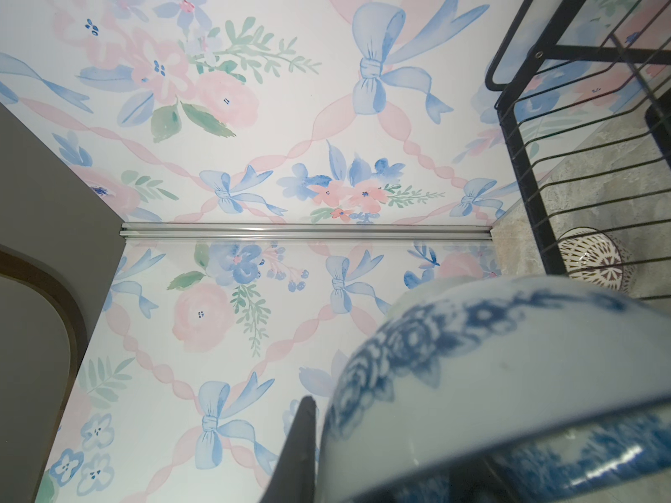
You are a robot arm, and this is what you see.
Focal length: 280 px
What's the depth to point column 636, row 128, in cm? Number only.
40.3

Check which of point column 355, row 36 and point column 319, row 278 is farther from the camera.
point column 319, row 278

How far is point column 193, row 186 from where the picture was taken, in cm? Number only.
59.6

Camera distance of point column 483, row 214, in cm? Number only.
70.8

What's the camera's distance to point column 302, row 227, in cm? Number only.
72.7

So how far away from us is point column 142, row 265 in this picture, in cm? Number only.
68.5

How far from point column 483, row 214 is point column 193, row 186, in cm? Number only.
68.1

